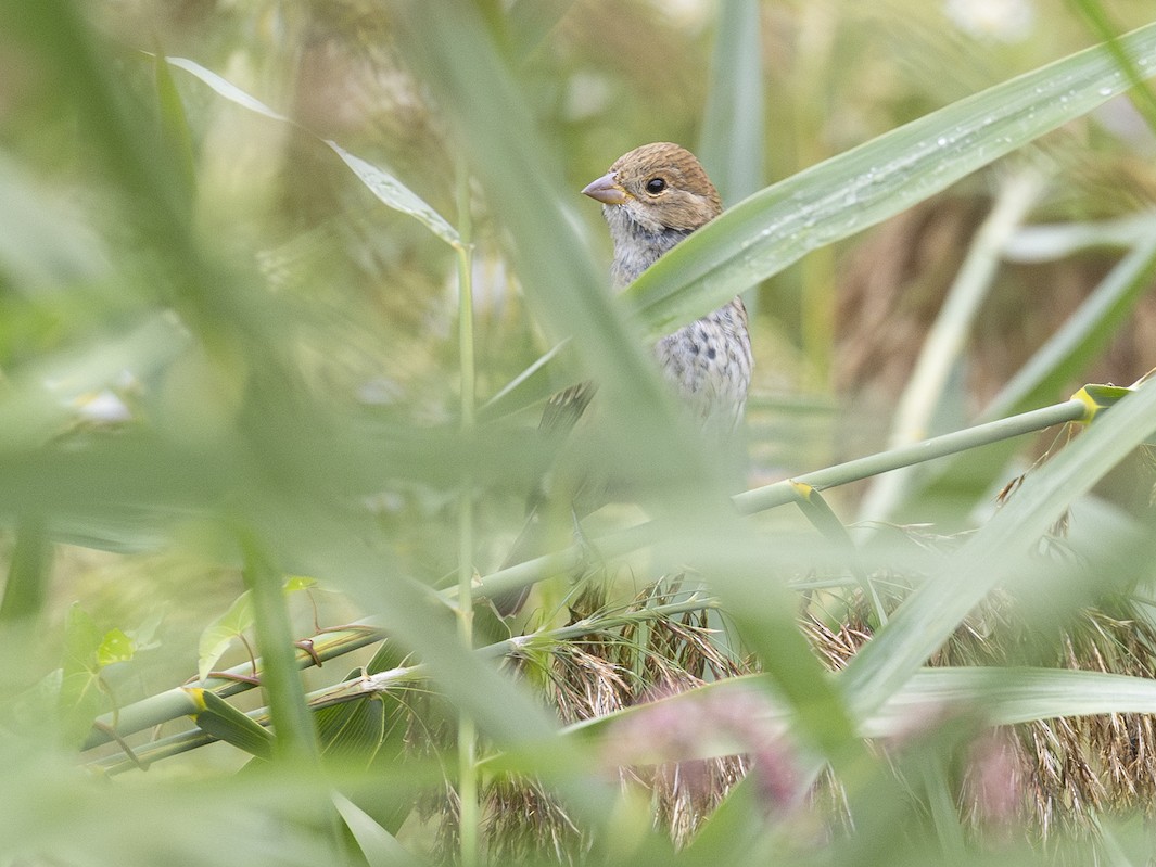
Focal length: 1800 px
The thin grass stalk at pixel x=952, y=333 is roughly 1.1cm across.
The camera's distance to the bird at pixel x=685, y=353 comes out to 39.4cm.
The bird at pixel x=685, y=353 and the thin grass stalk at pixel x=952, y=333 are 14.3cm apart.
